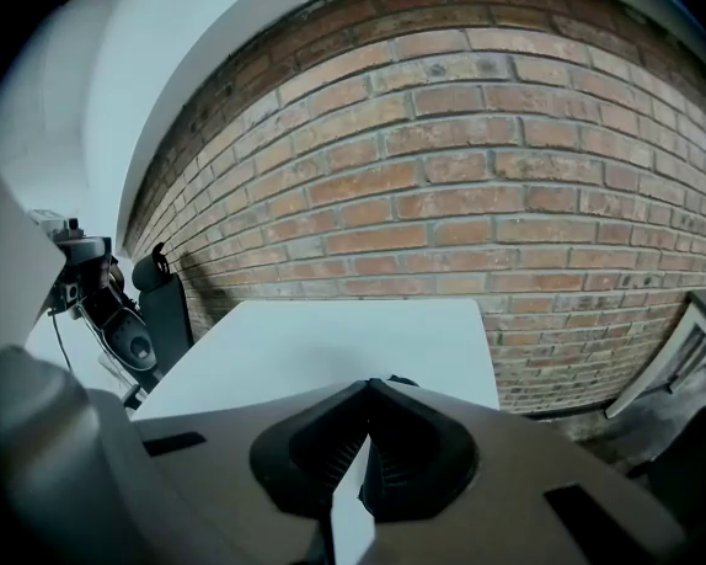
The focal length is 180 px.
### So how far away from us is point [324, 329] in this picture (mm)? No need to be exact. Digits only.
431

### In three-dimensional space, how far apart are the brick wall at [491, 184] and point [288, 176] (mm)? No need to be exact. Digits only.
411

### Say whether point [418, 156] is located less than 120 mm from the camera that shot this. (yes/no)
no

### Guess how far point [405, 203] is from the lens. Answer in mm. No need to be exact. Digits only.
332

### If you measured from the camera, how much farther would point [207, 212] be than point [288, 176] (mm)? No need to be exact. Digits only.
154

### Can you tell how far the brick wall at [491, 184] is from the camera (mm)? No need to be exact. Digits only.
255

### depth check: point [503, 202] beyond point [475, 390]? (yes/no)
yes

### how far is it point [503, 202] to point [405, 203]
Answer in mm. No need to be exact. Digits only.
184

